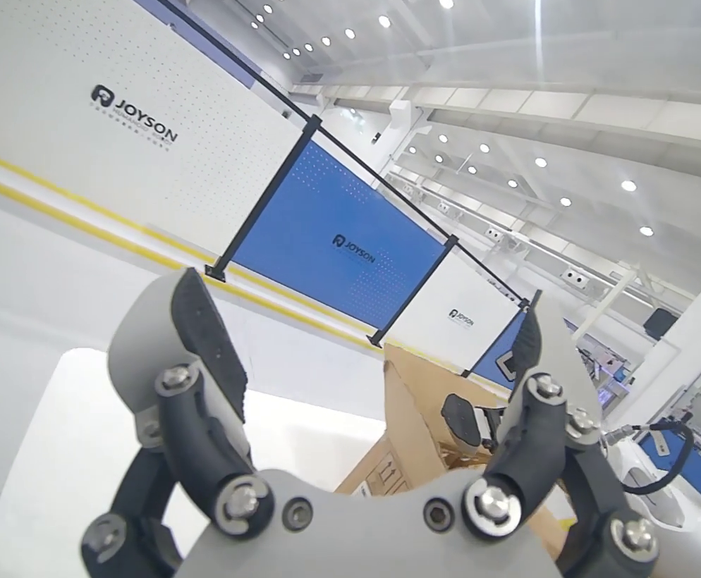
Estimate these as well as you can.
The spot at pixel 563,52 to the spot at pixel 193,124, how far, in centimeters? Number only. 872.8
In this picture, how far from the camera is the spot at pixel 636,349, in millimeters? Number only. 6295
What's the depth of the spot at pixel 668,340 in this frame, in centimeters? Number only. 525.0
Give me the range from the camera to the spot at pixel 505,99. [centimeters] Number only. 813.1
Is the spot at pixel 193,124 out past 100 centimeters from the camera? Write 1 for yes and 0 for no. 1
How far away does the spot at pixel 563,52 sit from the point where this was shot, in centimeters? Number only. 683.2
